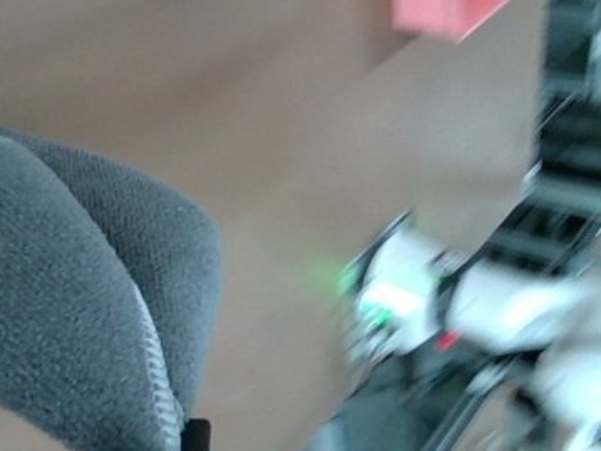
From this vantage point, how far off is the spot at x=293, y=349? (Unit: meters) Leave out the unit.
0.952

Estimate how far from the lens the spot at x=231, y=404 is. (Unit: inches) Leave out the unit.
34.0

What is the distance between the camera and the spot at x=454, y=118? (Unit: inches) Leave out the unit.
46.4

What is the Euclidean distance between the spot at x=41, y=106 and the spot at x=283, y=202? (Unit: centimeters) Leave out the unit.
37.4

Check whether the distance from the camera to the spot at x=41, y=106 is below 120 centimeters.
Yes

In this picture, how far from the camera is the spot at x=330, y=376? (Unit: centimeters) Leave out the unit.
106.5

